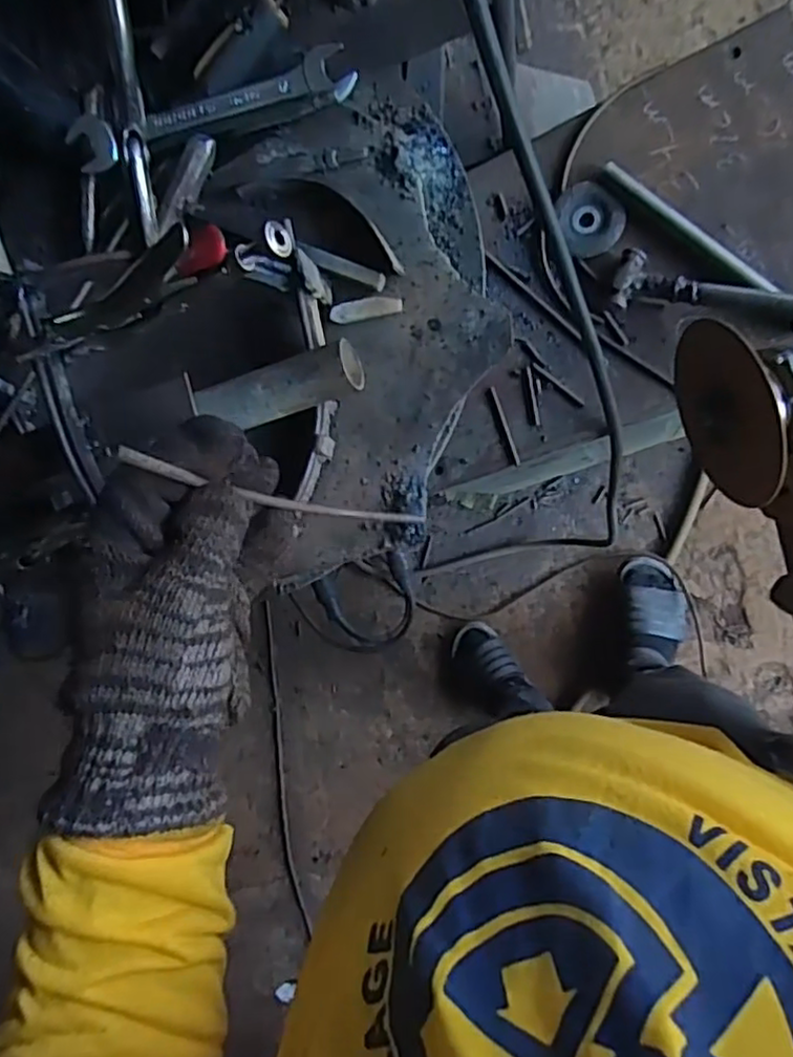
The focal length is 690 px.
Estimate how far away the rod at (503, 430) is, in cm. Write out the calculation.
Edges: (489, 387), (516, 465)
Physical span across the view ~ 8.9 cm
Span in pixels = sqrt((516 - 489)**2 + (465 - 387)**2) = 83 px
Depth = focal length * physical span / span in pixels = 690 * 8.9 / 83 = 74.0 cm
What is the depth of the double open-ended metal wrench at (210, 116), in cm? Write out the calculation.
Edges: (87, 151), (356, 72)
Physical span across the view ~ 19.8 cm
Span in pixels = sqrt((356 - 87)**2 + (151 - 72)**2) = 280 px
Depth = focal length * physical span / span in pixels = 690 * 19.8 / 280 = 48.8 cm
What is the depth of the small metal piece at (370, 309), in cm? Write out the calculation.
Edges: (328, 317), (402, 301)
Physical span across the view ~ 4.9 cm
Span in pixels = sqrt((402 - 328)**2 + (317 - 301)**2) = 76 px
Depth = focal length * physical span / span in pixels = 690 * 4.9 / 76 = 44.5 cm
